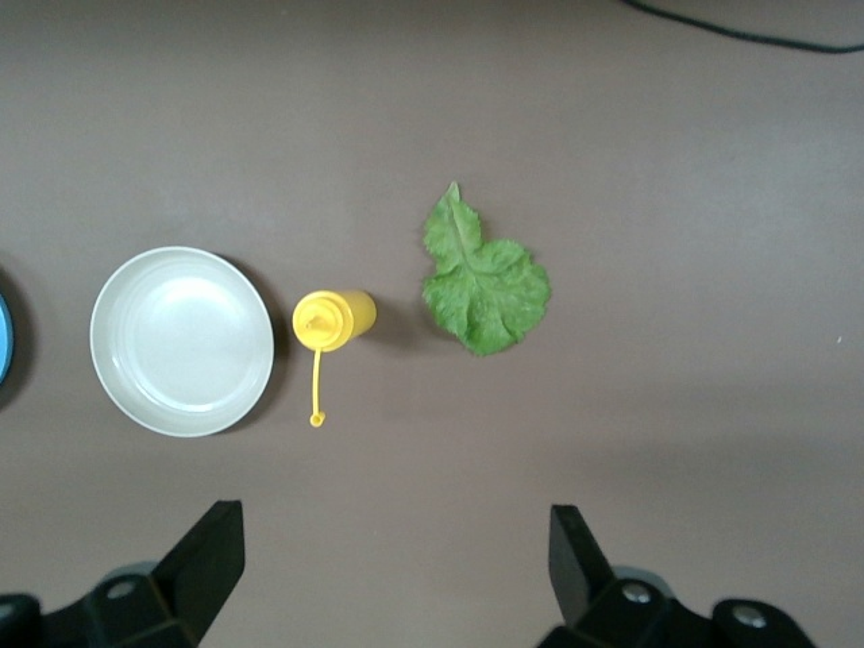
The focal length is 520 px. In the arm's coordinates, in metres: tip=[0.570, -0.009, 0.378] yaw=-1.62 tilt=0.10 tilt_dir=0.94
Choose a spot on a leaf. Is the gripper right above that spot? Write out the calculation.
Leaf: pixel (488, 293)
Spot straight below the gripper: (453, 362)
Offset right in the image ≈ 0.036 m
Offset up in the image ≈ 0.071 m
Image right, in the arm's axes = (cos(yaw), sin(yaw)) = (cos(-1.62), sin(-1.62)) = (-0.049, -0.999)
Image up, in the arm's axes = (-sin(yaw), cos(yaw)) = (0.999, -0.049)
Move = offset right · image right + offset up · image up = 0.036 · (-0.049, -0.999) + 0.071 · (0.999, -0.049) = (0.069, -0.039) m
New position = tip + move = (0.570, -0.009) + (0.069, -0.039) = (0.639, -0.048) m
Distance to move = √(0.069² + (-0.039)²) = 0.079 m
Lined up (within 0.02 m)? 0.079 ≥ 0.02, so no
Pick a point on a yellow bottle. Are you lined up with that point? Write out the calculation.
Yellow bottle: pixel (328, 317)
Spot straight below the gripper: (453, 362)
Offset right in the image ≈ -0.088 m
Offset up in the image ≈ 0.054 m
Image right, in the arm's axes = (cos(yaw), sin(yaw)) = (cos(-1.62), sin(-1.62)) = (-0.049, -0.999)
Image up, in the arm's axes = (-sin(yaw), cos(yaw)) = (0.999, -0.049)
Move = offset right · image right + offset up · image up = -0.088 · (-0.049, -0.999) + 0.054 · (0.999, -0.049) = (0.058, 0.085) m
New position = tip + move = (0.570, -0.009) + (0.058, 0.085) = (0.628, 0.076) m
Distance to move = √(0.058² + 0.085²) = 0.103 m
Lined up (within 0.02 m)? 0.103 ≥ 0.02, so no
